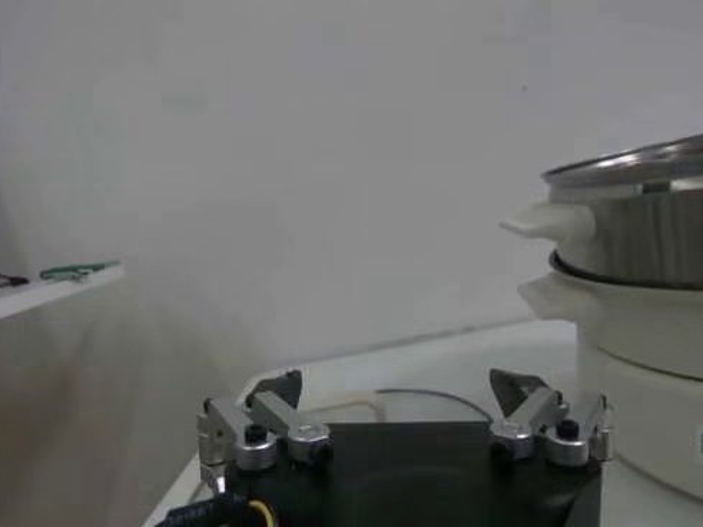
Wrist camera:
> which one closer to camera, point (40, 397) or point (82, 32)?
point (82, 32)
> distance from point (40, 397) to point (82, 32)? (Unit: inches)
23.0 inches
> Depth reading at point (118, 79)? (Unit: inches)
27.4 inches
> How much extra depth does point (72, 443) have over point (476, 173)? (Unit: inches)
6.2 inches
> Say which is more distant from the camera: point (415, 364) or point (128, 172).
point (128, 172)
